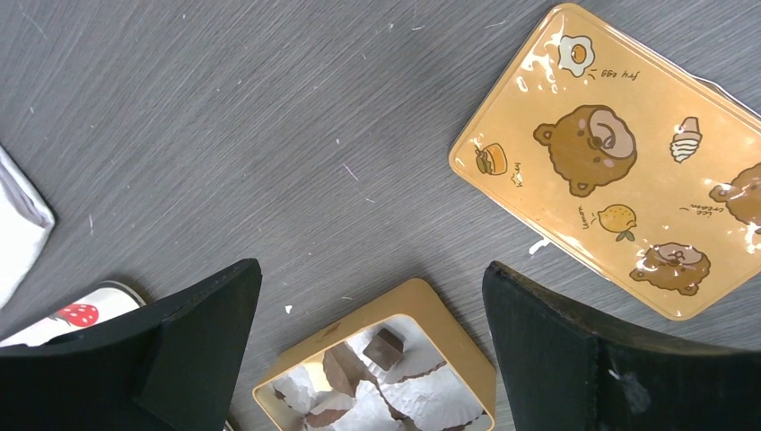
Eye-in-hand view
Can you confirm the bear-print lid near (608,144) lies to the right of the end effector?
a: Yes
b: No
a

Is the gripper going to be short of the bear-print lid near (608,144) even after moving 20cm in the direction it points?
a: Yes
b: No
b

